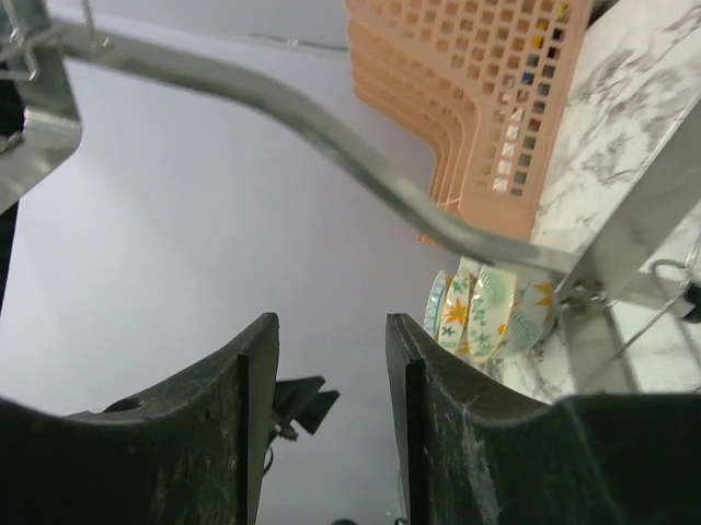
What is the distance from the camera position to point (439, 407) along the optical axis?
0.07 meters

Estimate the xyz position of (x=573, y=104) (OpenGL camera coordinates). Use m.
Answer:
(0.238, 0.173, -0.461)

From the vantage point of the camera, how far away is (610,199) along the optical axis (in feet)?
1.13

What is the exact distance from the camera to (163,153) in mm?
858

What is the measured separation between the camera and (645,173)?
0.585 ft

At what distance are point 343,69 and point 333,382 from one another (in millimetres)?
624

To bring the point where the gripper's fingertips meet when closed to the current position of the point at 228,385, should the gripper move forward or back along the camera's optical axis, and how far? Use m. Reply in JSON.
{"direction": "back", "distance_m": 0.066}

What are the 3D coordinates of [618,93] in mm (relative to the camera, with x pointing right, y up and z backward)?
(231, 149, -371)

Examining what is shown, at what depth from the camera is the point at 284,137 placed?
0.84 metres

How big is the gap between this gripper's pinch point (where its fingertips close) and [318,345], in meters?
0.75

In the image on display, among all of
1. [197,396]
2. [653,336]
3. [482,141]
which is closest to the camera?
[197,396]

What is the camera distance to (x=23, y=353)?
909 mm

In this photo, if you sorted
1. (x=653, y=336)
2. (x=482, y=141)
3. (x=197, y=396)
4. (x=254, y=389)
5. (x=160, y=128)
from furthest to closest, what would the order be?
(x=160, y=128), (x=482, y=141), (x=653, y=336), (x=254, y=389), (x=197, y=396)

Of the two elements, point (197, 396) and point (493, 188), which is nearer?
point (197, 396)

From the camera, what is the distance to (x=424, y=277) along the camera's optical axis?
0.86m

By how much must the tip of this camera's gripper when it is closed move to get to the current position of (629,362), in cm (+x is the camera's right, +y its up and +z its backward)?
(14.0, -2.9, -5.7)

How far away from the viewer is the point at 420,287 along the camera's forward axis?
0.86 metres

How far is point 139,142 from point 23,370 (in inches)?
21.65

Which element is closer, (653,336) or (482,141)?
(653,336)

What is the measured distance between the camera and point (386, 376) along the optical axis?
0.88 m

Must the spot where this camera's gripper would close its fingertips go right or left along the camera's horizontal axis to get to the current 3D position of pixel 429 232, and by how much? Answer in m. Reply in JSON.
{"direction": "right", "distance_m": 0.047}

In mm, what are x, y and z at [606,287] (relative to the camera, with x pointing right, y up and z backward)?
(134, -12, -225)

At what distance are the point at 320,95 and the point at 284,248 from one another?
30.9 cm

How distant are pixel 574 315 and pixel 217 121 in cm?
79.4

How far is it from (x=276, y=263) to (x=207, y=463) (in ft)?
2.66

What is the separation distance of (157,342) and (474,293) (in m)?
0.70

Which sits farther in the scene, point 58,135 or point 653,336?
point 653,336
